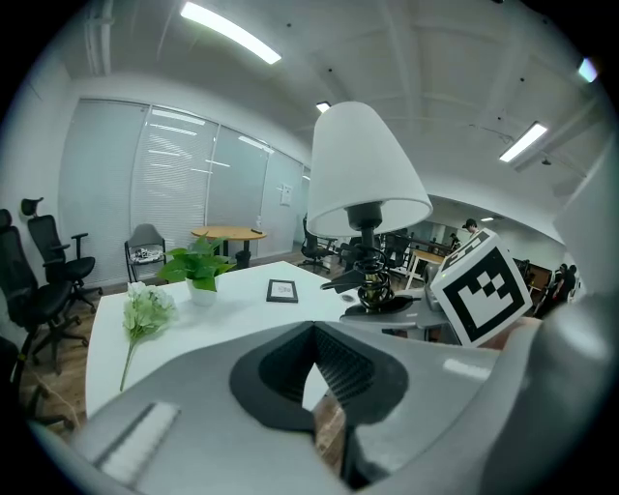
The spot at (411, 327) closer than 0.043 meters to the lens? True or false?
False
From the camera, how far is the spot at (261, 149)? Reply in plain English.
Approximately 2.31 meters.
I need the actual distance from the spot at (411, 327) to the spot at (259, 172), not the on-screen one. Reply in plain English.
Roughly 2.94 meters.
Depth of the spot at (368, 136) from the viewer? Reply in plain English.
Looks like 0.13 meters.
